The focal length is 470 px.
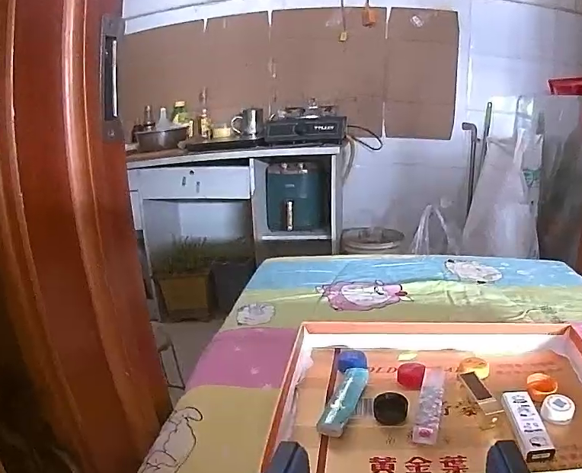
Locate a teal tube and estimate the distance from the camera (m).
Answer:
(341, 401), 0.380 m

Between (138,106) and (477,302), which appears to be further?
(138,106)

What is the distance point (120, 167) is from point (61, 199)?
0.079 meters

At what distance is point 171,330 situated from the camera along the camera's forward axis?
79.28 inches

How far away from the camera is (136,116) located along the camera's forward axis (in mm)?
2394

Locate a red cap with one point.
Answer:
(411,372)

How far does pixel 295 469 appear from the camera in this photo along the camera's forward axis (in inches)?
4.02

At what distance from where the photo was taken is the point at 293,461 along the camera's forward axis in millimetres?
104

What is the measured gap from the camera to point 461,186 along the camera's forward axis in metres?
2.169

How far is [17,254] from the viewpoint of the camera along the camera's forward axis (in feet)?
0.835

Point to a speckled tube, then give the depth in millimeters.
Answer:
(430, 407), 346 millimeters

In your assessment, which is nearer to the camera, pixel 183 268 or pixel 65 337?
pixel 65 337

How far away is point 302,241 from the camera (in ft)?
6.475

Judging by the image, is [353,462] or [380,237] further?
[380,237]

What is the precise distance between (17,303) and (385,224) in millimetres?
2118

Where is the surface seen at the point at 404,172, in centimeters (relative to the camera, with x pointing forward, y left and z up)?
(220.8, -53.6, 31.8)

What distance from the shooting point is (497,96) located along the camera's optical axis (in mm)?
2079

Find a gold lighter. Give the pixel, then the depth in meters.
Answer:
[478, 395], 0.355 meters

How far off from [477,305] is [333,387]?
0.263 meters

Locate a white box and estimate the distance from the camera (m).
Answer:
(529, 426), 0.317 m

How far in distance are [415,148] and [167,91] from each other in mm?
1302

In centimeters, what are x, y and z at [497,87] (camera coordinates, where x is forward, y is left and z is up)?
(206.8, -96.0, 77.7)

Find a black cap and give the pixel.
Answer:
(391, 407)
